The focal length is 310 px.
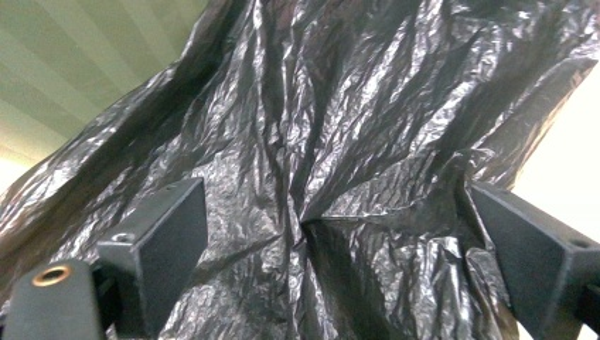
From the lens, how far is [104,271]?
63 mm

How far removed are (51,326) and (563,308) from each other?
96mm

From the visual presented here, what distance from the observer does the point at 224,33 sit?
0.17m

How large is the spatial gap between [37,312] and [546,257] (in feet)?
0.32

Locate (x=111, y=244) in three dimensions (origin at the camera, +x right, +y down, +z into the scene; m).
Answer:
(-0.038, 0.015, 0.061)

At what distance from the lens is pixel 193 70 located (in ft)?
0.55

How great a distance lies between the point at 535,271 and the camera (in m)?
0.07

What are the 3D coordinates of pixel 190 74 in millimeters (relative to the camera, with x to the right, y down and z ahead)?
(-59, -53, 167)

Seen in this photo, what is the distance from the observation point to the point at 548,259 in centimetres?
6.6

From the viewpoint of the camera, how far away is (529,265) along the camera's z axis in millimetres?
71

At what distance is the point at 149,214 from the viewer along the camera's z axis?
72 mm

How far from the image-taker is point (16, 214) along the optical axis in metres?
0.13
